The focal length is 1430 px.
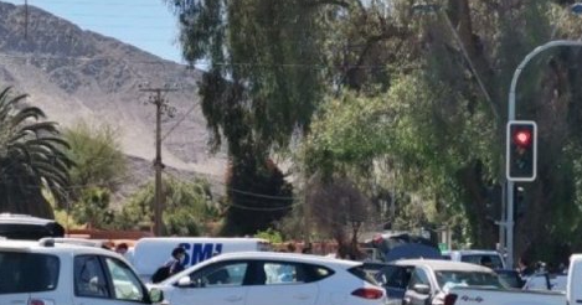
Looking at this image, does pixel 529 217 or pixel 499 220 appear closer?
pixel 499 220

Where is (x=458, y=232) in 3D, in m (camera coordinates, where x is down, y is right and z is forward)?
(3.05, 6.39, 54.42)

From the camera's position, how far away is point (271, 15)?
128 ft

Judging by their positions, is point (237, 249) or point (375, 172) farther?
point (375, 172)

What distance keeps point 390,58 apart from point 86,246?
29981 mm

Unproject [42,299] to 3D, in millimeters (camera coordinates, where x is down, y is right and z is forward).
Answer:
(1327, -2231, 13089)

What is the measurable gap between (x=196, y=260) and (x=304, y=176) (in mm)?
20475

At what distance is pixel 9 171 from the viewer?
3008 inches

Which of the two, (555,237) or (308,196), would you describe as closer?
(555,237)

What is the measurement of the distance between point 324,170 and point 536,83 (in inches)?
406

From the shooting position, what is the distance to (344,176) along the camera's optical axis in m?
48.2

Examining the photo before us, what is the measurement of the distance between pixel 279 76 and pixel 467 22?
534 centimetres

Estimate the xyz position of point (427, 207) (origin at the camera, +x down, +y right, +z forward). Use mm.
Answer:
(2130, 5266, 55160)

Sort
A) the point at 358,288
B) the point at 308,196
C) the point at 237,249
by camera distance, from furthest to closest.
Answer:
the point at 308,196
the point at 237,249
the point at 358,288

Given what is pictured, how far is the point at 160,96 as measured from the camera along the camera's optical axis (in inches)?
2938

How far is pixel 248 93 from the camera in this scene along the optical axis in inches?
1586

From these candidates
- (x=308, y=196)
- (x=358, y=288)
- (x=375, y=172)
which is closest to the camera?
(x=358, y=288)

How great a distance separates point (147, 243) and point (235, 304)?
29.9 feet

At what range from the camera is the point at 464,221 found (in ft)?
156

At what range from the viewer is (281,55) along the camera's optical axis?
129ft

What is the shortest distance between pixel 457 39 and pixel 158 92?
36009 mm

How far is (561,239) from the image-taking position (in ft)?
143

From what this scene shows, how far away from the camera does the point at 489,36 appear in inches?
1541
